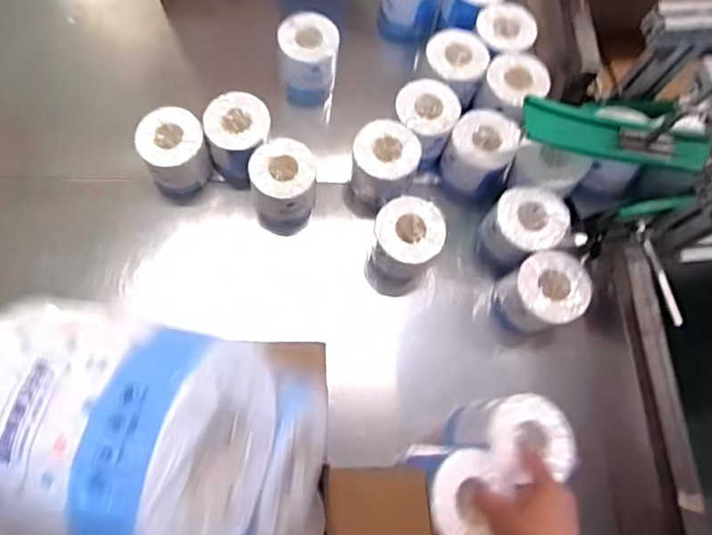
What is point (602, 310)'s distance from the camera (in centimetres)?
98.8

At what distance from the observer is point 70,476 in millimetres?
203

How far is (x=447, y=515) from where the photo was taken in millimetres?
611

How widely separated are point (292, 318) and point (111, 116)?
65.8 cm

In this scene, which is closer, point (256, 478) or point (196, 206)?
point (256, 478)

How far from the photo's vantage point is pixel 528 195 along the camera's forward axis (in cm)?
86.9

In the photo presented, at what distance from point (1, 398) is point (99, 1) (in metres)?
1.163

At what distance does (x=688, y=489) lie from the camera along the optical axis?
2.400ft

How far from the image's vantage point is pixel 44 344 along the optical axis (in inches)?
8.99

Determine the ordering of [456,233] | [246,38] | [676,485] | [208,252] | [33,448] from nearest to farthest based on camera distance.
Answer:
[33,448]
[676,485]
[208,252]
[456,233]
[246,38]

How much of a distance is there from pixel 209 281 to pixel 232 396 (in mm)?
729

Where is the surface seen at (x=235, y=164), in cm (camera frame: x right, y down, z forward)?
(-18.4, -15.7, 86.6)

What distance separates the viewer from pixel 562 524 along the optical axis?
0.578 meters

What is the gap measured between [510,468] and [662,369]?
0.261 metres

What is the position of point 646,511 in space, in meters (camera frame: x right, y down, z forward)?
(0.357, 0.296, 0.797)

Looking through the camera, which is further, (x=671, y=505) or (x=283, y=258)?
(x=283, y=258)

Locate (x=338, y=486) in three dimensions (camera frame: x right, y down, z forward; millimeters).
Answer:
(-17, 183, 520)

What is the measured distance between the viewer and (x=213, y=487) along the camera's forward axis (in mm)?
238

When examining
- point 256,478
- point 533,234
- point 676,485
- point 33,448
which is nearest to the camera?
point 33,448

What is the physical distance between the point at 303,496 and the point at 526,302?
0.557m

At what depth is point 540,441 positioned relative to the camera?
2.253 ft

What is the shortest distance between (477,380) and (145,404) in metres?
0.758

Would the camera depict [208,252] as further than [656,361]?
Yes
